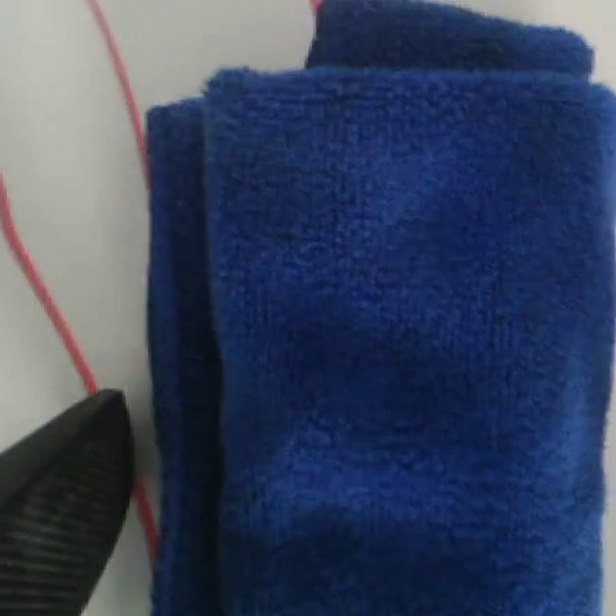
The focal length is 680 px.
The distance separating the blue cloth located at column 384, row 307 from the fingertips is 34 millimeters.
